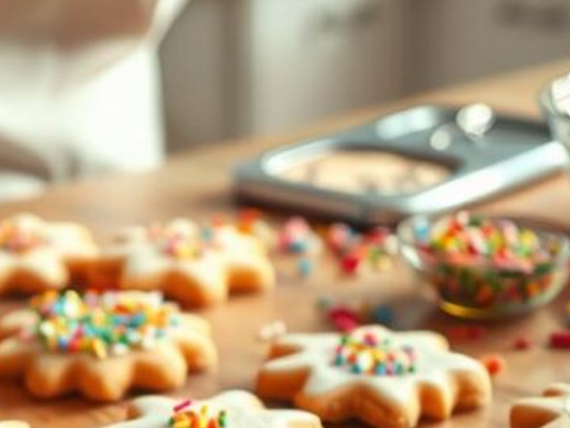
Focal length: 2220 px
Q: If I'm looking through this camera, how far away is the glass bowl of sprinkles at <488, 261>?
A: Roughly 97.2 centimeters
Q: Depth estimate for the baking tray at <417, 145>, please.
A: Roughly 120.8 centimeters
